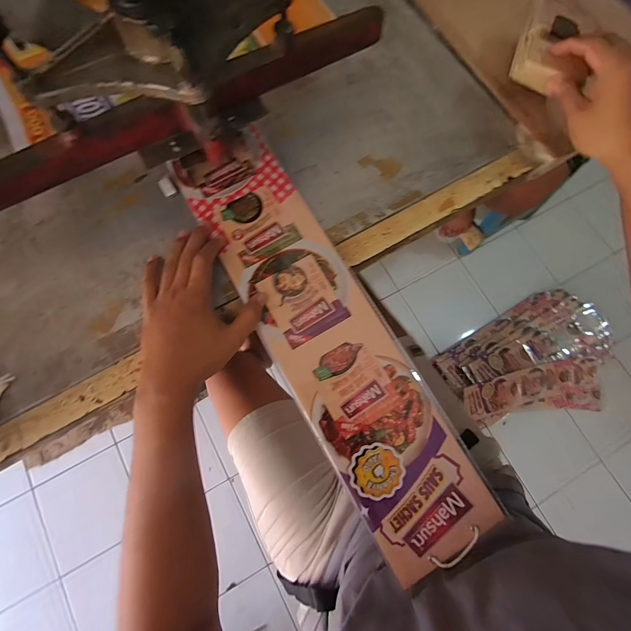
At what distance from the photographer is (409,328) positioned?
130.9 centimetres

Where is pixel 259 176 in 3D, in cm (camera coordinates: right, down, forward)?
(-7.2, -17.6, 41.1)

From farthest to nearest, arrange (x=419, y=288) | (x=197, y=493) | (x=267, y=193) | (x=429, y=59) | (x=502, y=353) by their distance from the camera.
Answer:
(x=419, y=288) > (x=502, y=353) > (x=429, y=59) > (x=267, y=193) > (x=197, y=493)

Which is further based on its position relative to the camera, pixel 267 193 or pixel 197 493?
pixel 267 193

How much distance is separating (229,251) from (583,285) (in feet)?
4.856

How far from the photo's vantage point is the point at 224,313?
0.376m

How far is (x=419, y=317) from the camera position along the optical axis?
1313 mm

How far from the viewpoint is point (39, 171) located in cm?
33.4

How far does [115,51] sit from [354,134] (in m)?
0.271

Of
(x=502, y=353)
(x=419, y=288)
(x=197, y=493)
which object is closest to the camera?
(x=197, y=493)

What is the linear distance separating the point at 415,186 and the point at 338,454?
33.6 centimetres

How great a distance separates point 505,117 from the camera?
1.456ft

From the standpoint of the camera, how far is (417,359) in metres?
0.585

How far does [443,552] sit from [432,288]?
3.740ft

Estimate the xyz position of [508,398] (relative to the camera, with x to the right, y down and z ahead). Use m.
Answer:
(0.687, 0.294, 1.149)

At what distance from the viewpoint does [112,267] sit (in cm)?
38.2

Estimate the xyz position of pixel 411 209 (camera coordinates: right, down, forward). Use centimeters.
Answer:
(12.1, -13.3, 40.6)

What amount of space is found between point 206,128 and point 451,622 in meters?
0.483

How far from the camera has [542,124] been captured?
0.443 m

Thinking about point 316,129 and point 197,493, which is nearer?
point 197,493

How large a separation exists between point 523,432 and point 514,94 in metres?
1.182

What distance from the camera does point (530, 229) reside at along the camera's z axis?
4.546 ft

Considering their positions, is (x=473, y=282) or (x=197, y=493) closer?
(x=197, y=493)
